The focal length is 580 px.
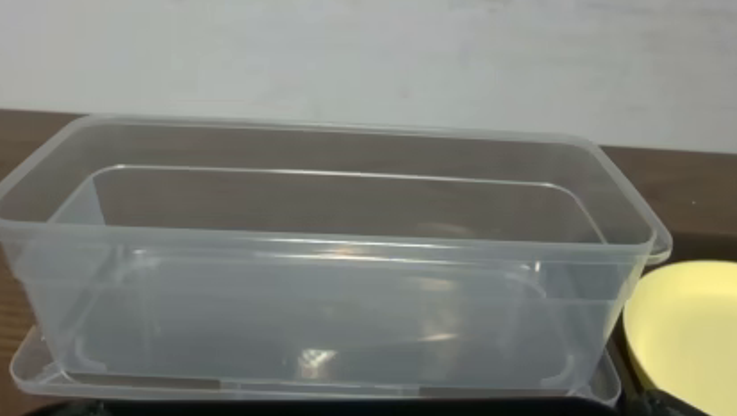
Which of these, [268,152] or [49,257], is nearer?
[49,257]

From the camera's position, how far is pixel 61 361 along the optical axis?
11.79 inches

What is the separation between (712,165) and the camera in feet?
1.921

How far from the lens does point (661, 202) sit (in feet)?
1.680

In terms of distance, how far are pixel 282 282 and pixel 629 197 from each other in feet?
0.581

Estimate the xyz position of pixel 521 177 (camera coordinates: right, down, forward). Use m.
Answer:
(0.098, -0.019, 0.372)

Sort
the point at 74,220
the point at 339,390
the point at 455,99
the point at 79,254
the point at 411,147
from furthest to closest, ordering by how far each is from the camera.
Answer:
1. the point at 455,99
2. the point at 411,147
3. the point at 74,220
4. the point at 339,390
5. the point at 79,254

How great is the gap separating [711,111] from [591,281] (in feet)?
1.404

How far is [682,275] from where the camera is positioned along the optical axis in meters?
0.389

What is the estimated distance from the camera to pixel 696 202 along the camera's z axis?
1.692 ft

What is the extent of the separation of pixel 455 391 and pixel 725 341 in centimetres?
18.4

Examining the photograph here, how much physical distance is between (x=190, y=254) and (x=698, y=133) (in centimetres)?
55.5

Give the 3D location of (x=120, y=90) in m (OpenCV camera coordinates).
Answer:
(-0.255, -0.121, 0.596)

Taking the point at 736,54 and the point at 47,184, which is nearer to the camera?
the point at 47,184

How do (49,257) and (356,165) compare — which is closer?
(49,257)

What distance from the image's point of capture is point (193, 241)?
0.246m

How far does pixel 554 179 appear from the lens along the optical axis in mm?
368

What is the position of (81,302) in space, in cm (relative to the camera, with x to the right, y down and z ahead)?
(-13.9, 4.6, 27.7)

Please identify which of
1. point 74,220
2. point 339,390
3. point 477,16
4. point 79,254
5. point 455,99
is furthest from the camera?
point 455,99

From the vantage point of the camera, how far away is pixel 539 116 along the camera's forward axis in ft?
1.952

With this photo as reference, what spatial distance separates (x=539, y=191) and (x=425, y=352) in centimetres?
14.4

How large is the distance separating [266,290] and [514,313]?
117 millimetres

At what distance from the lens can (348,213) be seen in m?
0.398
